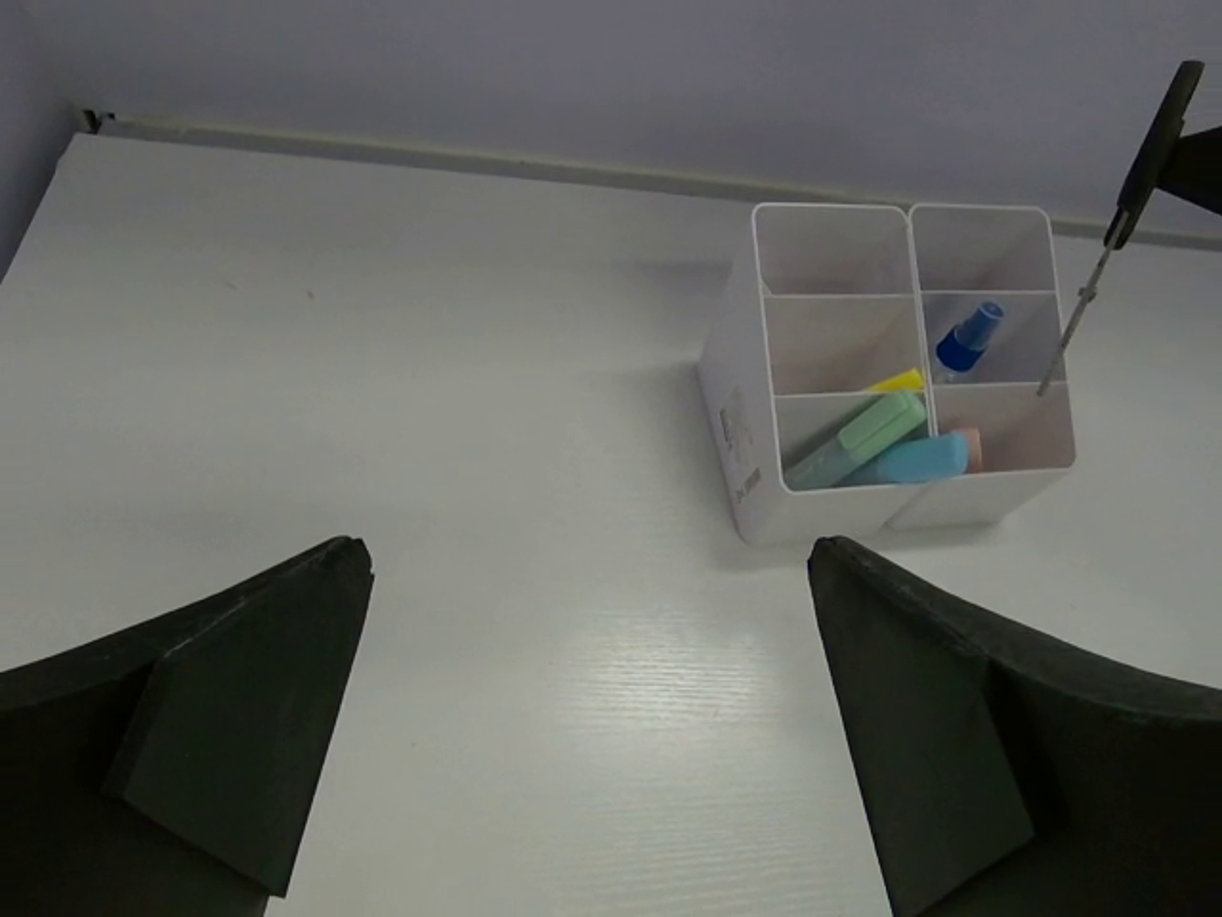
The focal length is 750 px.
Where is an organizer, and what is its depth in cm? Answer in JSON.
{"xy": [898, 276], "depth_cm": 43.1}
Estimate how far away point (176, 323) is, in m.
0.461
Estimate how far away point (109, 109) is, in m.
0.557
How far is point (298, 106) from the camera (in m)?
0.563
